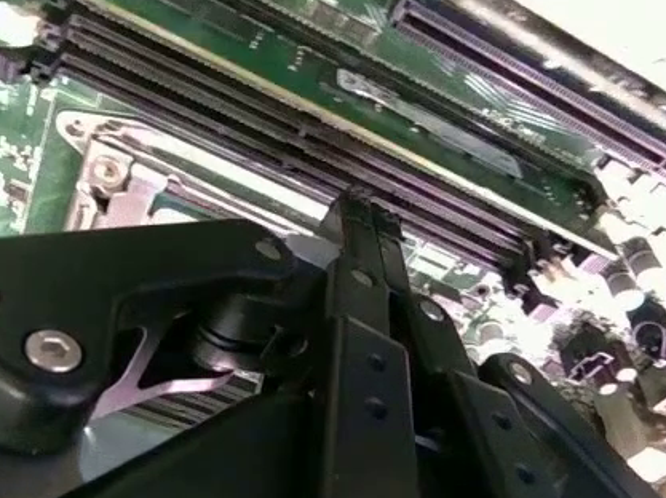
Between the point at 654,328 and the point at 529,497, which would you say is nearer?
the point at 529,497

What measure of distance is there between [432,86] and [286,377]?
86 mm

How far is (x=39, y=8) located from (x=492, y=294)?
5.65 inches

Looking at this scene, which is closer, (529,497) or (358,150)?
(529,497)

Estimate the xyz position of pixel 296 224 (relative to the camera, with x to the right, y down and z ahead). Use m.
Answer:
(-0.010, -0.007, 0.179)

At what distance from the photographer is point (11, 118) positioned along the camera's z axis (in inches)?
6.52

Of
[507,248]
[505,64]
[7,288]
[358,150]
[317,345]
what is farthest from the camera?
[507,248]

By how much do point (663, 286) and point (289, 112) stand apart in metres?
0.12

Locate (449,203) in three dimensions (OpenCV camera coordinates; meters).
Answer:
(0.031, -0.012, 0.172)

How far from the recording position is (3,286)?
0.07 meters

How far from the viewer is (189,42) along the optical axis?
0.385ft

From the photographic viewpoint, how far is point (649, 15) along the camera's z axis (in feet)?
0.25

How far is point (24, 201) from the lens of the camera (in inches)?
7.16

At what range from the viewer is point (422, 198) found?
17.1 centimetres

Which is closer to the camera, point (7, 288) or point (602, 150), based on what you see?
point (7, 288)

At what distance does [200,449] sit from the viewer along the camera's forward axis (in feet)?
0.23

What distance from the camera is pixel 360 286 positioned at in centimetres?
11.3

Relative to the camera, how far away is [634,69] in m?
0.08

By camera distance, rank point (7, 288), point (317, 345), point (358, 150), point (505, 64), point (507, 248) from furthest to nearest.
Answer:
point (507, 248)
point (358, 150)
point (505, 64)
point (317, 345)
point (7, 288)

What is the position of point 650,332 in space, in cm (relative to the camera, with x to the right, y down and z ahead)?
(9.2, 2.4, 18.6)

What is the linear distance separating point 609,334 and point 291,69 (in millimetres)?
137

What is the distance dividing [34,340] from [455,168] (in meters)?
0.09

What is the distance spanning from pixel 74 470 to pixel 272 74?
82 mm
